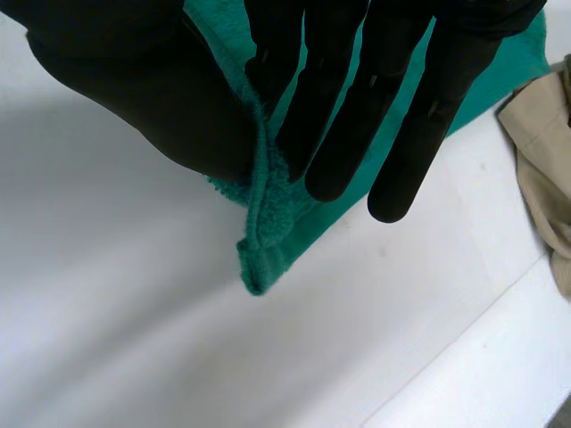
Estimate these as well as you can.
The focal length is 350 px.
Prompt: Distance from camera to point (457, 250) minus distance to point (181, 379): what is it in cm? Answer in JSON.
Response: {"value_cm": 8.2}

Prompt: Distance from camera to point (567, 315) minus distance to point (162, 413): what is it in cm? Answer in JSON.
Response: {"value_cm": 14.2}

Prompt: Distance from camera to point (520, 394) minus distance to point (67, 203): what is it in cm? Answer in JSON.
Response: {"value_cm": 12.0}

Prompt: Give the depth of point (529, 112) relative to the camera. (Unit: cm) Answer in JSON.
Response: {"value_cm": 28.3}

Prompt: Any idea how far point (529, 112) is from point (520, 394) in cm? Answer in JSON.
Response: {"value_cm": 23.2}

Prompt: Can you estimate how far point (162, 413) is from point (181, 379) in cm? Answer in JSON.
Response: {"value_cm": 1.9}

